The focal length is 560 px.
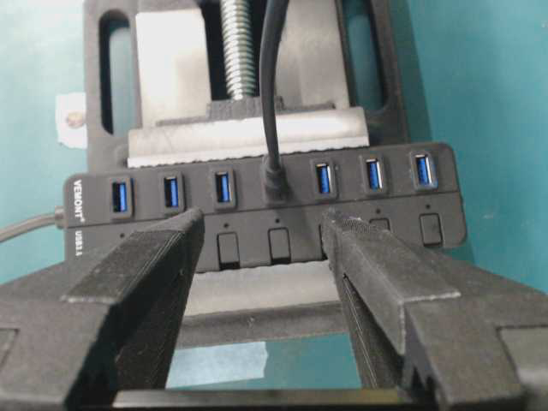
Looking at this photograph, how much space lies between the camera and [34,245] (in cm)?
28.9

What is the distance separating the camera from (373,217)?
0.232 metres

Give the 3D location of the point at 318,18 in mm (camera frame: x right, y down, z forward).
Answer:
(24, -98, 281)

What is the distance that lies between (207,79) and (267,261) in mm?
101

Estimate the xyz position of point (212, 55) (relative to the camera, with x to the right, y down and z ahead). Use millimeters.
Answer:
(-31, -84, 296)

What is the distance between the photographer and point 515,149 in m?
0.299

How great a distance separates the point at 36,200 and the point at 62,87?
64 millimetres

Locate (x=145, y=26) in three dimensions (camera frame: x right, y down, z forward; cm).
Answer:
(-6.2, -9.3, 27.9)

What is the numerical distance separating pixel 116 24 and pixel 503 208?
23.4cm

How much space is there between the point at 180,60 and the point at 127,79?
0.048 metres

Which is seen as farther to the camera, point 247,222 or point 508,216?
point 508,216

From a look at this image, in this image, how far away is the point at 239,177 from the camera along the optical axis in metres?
0.234

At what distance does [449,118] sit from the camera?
30.2 cm

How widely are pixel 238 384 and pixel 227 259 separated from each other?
0.082 meters

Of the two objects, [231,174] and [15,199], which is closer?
[231,174]

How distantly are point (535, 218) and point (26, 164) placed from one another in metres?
0.271

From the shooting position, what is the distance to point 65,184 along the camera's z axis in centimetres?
23.1

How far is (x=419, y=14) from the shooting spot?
12.41 inches

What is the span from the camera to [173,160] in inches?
9.33

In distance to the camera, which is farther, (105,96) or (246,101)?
(105,96)

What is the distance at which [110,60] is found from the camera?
12.18 inches

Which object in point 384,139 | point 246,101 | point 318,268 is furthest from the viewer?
point 384,139

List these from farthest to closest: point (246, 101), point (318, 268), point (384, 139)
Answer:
point (384, 139) > point (246, 101) > point (318, 268)
